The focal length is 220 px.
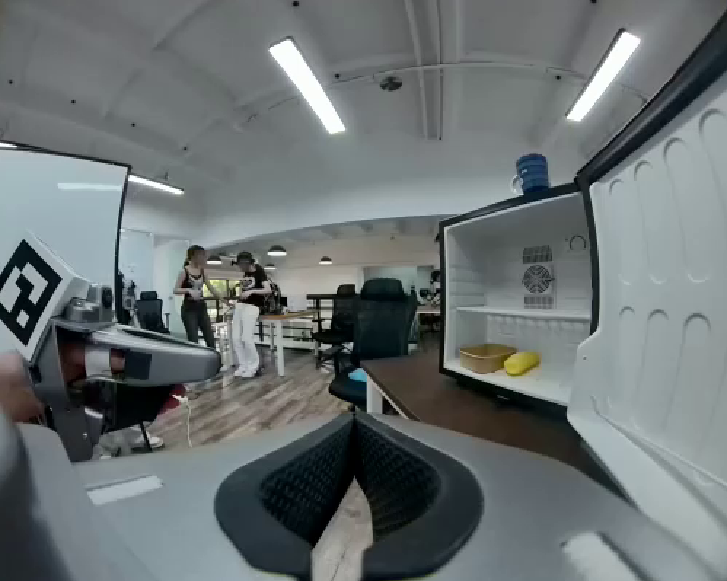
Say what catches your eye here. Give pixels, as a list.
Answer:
- container (487, 357)

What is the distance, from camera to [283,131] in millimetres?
2843

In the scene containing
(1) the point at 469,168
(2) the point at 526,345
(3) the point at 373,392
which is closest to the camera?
(2) the point at 526,345

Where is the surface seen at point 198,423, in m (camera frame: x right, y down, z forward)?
(-1.318, 1.061, 1.332)

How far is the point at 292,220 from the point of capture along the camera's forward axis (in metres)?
3.45

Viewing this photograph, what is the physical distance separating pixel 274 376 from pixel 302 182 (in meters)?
3.00

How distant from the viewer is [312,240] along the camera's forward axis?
490.9 centimetres

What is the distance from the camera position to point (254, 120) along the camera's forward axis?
98.76 inches

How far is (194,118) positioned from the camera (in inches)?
85.86

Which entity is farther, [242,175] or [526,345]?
[242,175]

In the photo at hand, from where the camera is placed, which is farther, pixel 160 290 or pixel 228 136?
pixel 160 290

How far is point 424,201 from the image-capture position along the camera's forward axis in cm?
303.1

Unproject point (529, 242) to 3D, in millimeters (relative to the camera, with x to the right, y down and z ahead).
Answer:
(500, -148, 571)

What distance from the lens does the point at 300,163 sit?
132.04 inches

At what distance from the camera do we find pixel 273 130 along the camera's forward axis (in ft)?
9.12

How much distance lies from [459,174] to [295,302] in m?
3.00

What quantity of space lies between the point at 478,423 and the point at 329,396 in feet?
6.14

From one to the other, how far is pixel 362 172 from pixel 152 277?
4424mm
